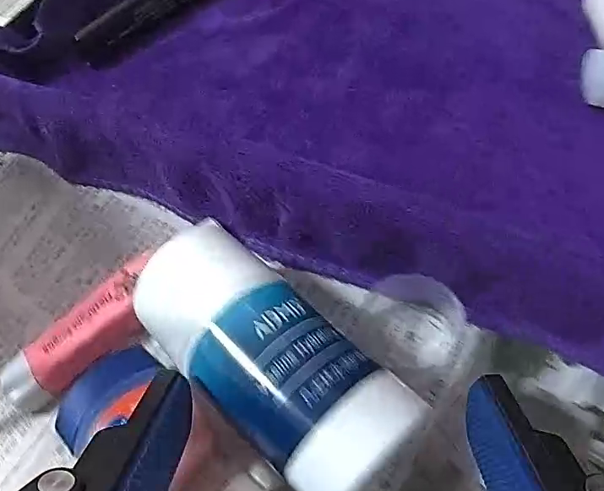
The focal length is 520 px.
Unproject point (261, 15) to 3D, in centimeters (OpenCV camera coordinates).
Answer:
(-2.0, -11.0, 23.3)

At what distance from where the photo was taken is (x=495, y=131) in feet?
0.57

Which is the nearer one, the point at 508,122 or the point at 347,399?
the point at 347,399

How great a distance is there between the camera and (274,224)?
0.15 m

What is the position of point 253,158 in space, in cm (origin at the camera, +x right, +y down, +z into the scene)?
(-1.3, -2.3, 13.8)

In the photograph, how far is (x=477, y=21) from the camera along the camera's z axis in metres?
0.21

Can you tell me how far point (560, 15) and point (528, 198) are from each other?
0.12 m

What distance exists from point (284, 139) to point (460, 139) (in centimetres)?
6.3

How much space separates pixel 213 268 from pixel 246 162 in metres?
0.03

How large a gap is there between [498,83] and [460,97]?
1.9 centimetres

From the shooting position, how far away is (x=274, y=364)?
0.360ft

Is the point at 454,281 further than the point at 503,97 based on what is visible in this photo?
No

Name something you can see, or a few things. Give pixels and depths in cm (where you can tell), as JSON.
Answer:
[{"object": "blue tin", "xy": [106, 408], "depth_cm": 12.3}, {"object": "clear cap", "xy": [419, 315]}, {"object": "pink highlighter", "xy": [81, 332], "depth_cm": 14.6}, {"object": "white-and-blue bottle", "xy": [284, 349], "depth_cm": 11.1}]

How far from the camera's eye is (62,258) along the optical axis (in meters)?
0.18

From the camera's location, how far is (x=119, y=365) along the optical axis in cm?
13.2

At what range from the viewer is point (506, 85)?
187 mm

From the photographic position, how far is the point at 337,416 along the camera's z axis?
10.2cm

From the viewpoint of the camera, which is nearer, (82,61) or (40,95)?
(40,95)
